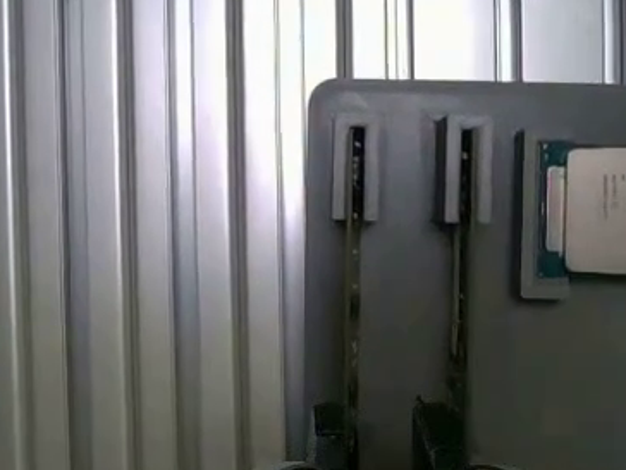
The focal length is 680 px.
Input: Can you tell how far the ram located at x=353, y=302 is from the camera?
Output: 237 mm
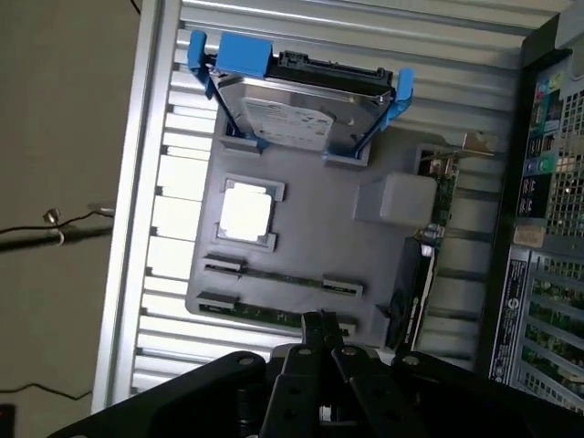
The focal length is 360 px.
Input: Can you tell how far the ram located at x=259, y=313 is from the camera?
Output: 329 mm
